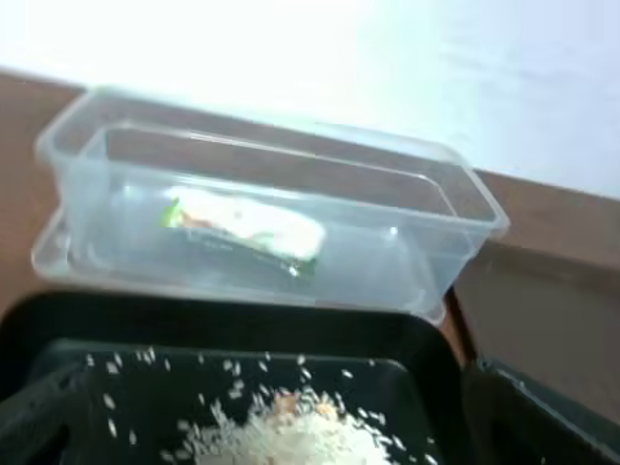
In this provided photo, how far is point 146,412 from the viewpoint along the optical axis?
0.231 meters

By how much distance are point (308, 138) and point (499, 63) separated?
1.063 feet

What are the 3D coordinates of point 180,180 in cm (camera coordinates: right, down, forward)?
(-8.0, -3.2, 25.1)

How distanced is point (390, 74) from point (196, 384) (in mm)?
455

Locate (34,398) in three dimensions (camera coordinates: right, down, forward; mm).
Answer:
(-48, 29, 69)

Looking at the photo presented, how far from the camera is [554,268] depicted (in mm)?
462

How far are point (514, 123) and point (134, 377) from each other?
0.574 metres

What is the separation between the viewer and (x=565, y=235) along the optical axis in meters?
0.537

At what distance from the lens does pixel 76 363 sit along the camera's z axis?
0.796 feet

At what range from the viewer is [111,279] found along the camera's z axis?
30.0 cm

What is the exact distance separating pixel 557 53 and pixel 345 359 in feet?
1.598

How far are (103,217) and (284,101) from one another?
356mm

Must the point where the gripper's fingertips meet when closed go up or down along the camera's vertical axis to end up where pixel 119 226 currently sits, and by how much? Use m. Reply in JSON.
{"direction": "up", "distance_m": 0.038}

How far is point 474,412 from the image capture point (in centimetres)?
9.4

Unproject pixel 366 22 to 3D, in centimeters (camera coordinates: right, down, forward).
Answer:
(6.7, -25.4, 51.3)

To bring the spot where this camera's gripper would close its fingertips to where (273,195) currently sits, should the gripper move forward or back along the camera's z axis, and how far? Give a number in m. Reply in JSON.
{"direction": "forward", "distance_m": 0.166}

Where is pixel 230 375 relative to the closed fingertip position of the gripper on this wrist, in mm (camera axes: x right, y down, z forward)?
(-43, 58, 170)

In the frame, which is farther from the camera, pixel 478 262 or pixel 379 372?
pixel 478 262

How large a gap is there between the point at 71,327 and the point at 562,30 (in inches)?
24.07

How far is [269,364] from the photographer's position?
27.9 centimetres

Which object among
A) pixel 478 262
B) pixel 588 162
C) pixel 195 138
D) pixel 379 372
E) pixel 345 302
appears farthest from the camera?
pixel 588 162

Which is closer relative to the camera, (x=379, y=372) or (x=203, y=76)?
(x=379, y=372)

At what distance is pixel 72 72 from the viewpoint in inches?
21.08

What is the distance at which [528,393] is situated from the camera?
77mm

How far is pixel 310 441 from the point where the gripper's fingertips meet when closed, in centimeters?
17.2

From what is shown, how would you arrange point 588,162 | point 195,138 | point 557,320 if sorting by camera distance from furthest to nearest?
1. point 588,162
2. point 557,320
3. point 195,138
